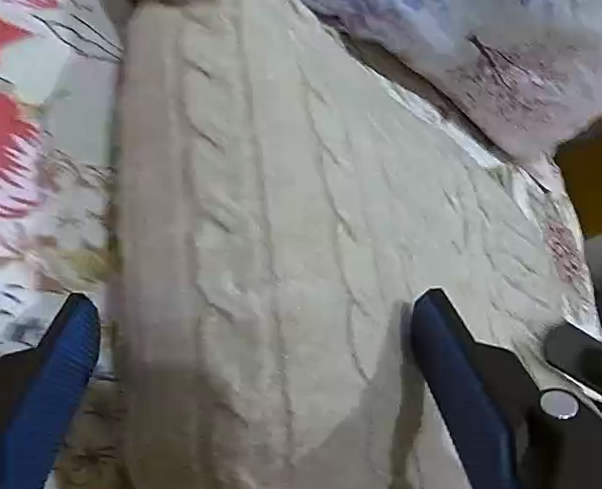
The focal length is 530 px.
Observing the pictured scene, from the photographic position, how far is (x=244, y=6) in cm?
14.2

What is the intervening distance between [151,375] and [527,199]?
0.445 meters

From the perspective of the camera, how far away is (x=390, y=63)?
1.071 feet

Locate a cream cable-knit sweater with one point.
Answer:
[279,166]

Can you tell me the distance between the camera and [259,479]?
0.311 feet

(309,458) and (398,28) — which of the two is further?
(398,28)

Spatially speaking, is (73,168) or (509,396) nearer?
(509,396)

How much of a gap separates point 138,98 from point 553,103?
0.332 metres

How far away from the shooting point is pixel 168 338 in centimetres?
10.7

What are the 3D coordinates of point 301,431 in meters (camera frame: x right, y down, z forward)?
(0.001, 0.038, 0.102)

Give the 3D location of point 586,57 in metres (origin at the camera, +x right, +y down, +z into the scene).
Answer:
(0.204, -0.123, 0.318)

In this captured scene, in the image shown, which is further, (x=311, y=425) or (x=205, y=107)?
(x=205, y=107)

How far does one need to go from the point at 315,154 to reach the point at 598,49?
0.293 m

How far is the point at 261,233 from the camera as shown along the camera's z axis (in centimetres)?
11.6

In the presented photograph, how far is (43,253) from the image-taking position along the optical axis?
11.6 cm

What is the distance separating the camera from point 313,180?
0.129 metres

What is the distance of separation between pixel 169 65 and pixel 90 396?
0.087 metres

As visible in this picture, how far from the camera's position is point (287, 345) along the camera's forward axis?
10.8cm
